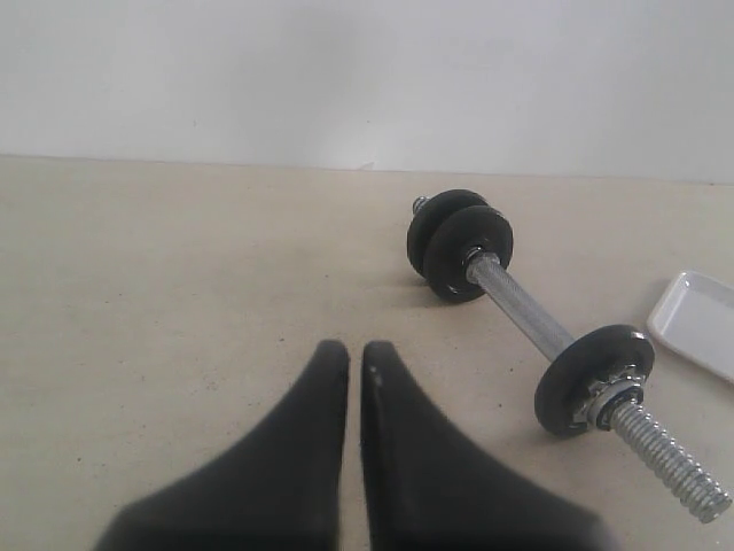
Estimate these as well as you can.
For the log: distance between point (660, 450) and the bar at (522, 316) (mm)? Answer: 133
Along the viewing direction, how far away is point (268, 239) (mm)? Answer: 550
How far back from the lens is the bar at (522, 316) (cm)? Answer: 42.6
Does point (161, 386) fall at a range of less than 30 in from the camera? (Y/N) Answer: Y
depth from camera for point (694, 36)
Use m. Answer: 0.815
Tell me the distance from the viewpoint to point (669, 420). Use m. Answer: 0.441
